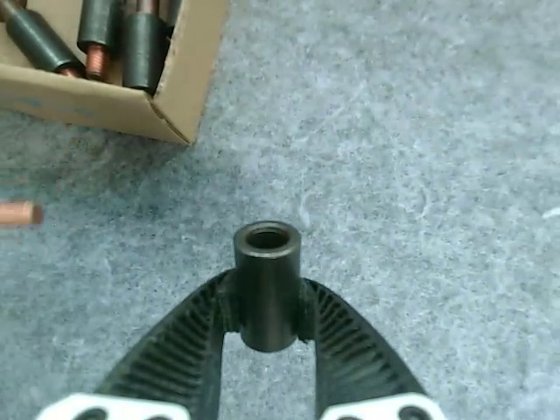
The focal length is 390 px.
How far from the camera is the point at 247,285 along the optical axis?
110 millimetres

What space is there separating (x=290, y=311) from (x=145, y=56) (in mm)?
125

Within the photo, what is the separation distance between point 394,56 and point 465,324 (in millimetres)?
120

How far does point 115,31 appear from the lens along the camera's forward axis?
0.572 feet

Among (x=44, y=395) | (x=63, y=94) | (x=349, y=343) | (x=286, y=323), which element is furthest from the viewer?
(x=44, y=395)

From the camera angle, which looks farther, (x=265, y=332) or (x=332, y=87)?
(x=332, y=87)

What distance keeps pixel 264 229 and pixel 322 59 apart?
0.328ft

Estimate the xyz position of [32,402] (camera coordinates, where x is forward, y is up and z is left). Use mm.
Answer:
(170, -83, 112)

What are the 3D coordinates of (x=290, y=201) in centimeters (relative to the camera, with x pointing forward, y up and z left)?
(17.4, 0.4, 0.0)

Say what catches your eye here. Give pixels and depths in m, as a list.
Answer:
- bench (420, 131): 0.174 m
- sleeve (266, 277): 0.107 m

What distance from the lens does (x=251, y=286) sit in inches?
4.30

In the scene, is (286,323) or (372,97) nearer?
(286,323)

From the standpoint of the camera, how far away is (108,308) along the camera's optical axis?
0.567ft

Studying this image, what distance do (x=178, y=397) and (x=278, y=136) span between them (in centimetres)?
12.3

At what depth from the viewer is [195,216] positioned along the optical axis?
17.5 cm

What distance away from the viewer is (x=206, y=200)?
17.6cm

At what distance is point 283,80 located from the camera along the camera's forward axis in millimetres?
181

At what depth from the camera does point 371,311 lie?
0.166 m
